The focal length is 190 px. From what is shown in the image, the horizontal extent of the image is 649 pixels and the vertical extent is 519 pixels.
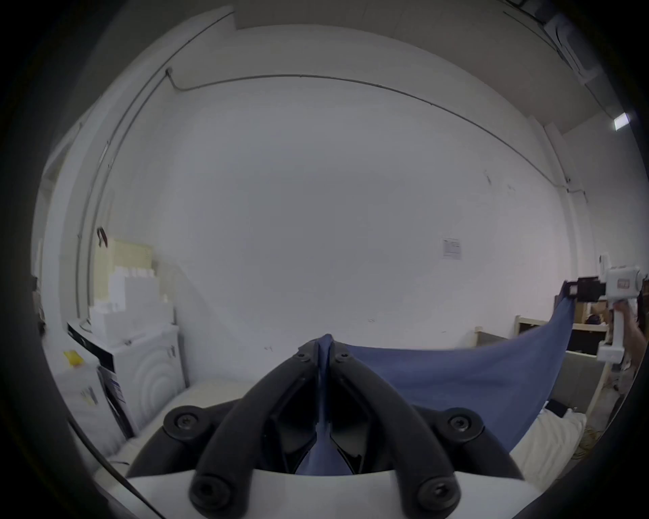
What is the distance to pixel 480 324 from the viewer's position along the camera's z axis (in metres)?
1.244

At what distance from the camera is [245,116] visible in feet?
3.942

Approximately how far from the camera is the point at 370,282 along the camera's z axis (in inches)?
47.01

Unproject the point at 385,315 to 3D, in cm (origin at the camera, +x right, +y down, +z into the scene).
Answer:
(39.9, 36.2, 118.4)

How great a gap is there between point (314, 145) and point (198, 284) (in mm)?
1262

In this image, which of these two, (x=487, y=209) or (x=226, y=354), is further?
(x=487, y=209)

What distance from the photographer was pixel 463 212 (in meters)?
1.341

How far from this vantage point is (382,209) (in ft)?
4.112

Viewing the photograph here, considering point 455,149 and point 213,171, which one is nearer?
point 213,171

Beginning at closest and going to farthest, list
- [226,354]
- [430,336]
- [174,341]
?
[174,341]
[226,354]
[430,336]

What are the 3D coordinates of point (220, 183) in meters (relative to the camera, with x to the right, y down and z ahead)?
(-0.725, -0.534, 1.146)

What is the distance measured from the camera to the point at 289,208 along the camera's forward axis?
46.46 inches

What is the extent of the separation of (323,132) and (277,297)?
4.067 ft

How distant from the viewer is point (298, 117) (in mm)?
1251

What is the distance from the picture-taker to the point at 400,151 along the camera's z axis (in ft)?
4.379

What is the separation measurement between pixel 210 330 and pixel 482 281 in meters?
2.135

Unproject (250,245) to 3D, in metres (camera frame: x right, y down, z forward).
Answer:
(-0.465, -0.094, 1.138)

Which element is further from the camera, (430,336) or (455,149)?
(455,149)

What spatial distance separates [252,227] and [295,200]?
32.6 cm

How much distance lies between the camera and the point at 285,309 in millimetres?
1125

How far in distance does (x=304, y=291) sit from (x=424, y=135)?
1.744 metres

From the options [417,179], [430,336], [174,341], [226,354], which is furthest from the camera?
[417,179]

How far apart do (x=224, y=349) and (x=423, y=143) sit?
2.276 meters
